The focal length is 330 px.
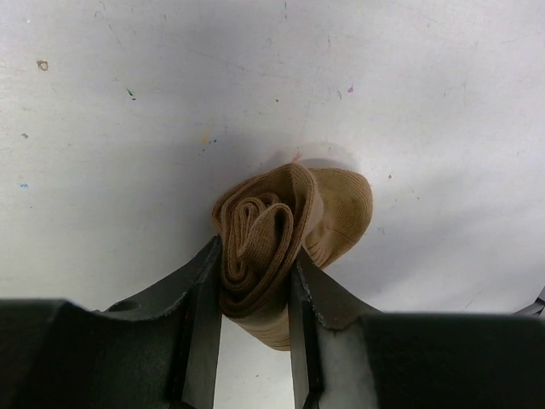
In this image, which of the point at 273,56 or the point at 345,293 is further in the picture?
the point at 273,56

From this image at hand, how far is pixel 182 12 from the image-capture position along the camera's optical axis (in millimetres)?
111

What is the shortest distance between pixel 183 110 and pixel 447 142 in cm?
17.3

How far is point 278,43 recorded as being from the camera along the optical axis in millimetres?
132

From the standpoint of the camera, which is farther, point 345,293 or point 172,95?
point 172,95

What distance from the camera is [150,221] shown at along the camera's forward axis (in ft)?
0.457

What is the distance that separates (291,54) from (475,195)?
0.209 meters

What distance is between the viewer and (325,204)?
6.82 inches

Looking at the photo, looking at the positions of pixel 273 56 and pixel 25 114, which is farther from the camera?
pixel 273 56

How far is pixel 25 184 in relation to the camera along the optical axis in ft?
0.364

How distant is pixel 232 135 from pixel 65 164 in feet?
0.206

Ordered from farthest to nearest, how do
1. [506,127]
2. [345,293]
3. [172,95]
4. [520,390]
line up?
[506,127] > [172,95] > [345,293] > [520,390]

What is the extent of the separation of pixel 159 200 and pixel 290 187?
0.057 metres

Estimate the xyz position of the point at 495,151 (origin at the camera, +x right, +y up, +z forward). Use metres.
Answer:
(0.170, 0.042, 0.250)

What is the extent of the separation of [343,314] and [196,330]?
4.5 centimetres

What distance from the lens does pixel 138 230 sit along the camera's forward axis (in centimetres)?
13.9

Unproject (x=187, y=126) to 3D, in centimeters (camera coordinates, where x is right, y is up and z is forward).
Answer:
(-3.2, 3.1, 12.9)

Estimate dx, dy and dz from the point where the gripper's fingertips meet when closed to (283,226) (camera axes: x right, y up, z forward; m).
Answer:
(0.011, 0.010, -0.017)

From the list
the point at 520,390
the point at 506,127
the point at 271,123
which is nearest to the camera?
the point at 520,390

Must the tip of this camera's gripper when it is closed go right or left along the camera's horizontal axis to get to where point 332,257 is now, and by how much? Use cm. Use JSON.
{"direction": "right", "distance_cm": 4.1}

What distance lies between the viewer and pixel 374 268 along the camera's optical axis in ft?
0.788

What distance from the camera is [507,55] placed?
206 millimetres

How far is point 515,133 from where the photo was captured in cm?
25.2

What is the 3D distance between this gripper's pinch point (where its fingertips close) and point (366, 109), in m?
0.089

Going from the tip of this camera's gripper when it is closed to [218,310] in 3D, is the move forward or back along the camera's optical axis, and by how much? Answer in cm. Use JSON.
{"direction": "back", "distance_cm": 5.2}

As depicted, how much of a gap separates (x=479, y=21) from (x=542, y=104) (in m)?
0.121

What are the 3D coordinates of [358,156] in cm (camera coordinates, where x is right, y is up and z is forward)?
(4.8, 2.8, 18.2)
